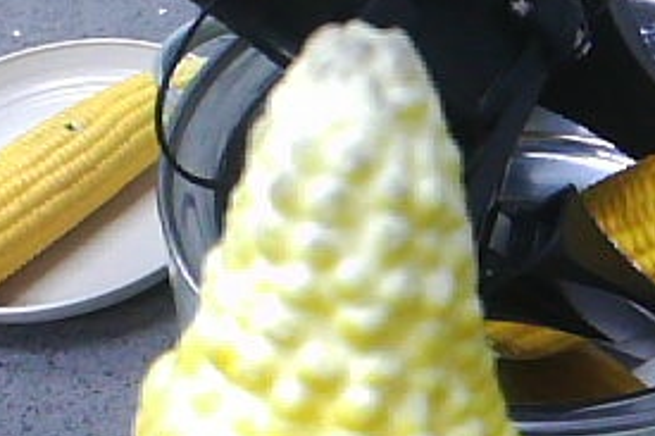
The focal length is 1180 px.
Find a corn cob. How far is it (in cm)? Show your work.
Location: (1, 213)
Endpoints: (10, 143), (68, 230)
Size in the image = √((68 - 10)² + (230 - 143)²) = 105 px
Real size ≈ 4.7 cm
Depth = focal length · real size / size in the image = 1180 · 4.7 / 105 = 52.8 cm
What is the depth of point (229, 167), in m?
0.41
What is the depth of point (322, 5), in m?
0.31
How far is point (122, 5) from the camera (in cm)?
69.8
